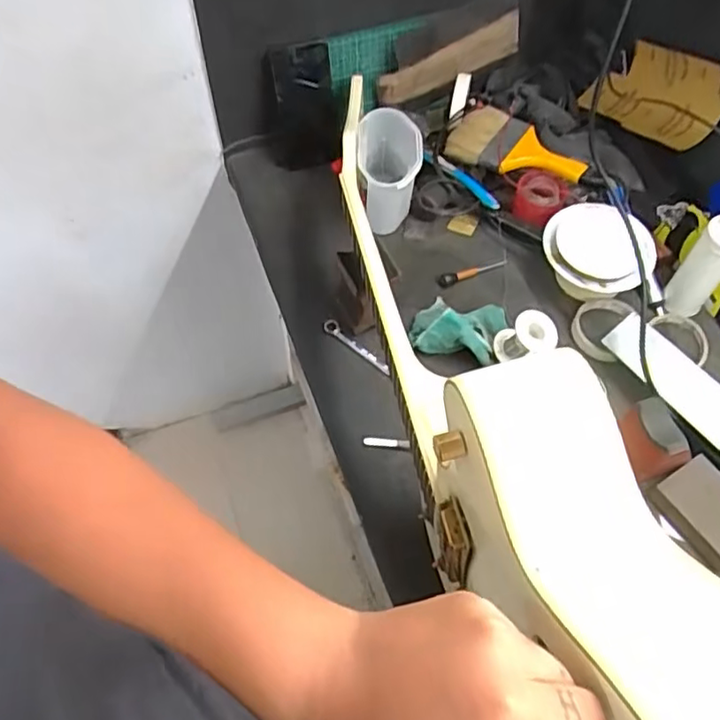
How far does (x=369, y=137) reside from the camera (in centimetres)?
84.8

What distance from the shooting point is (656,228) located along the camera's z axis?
0.83 meters

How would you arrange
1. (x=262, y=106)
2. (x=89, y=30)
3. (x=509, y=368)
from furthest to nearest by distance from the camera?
1. (x=262, y=106)
2. (x=89, y=30)
3. (x=509, y=368)

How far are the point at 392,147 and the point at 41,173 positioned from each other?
53.7 centimetres

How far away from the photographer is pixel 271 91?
941 mm

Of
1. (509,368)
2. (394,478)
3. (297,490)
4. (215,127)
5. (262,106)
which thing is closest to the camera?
(509,368)

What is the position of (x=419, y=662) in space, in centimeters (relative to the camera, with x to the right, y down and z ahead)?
(2.6, 13.2, 27.2)

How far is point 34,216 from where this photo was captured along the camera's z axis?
39.06 inches

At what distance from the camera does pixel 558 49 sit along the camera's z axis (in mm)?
943

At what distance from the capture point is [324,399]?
76.9 cm

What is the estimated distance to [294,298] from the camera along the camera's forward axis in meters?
0.85

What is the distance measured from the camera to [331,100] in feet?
3.03

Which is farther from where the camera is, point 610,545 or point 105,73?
point 105,73

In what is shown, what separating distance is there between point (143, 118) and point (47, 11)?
0.555 ft

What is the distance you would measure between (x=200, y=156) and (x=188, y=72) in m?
0.14

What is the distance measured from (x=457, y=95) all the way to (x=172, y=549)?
0.80 metres

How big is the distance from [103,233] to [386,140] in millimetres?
511

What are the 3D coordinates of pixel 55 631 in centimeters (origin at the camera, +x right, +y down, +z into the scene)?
(-10.6, 9.5, 21.9)

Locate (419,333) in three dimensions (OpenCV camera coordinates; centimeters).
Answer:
(7.3, -3.3, 76.1)

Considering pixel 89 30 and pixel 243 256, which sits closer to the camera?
pixel 89 30

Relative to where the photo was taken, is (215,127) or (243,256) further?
(243,256)

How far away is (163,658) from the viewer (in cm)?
27.9

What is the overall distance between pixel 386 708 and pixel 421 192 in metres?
0.70
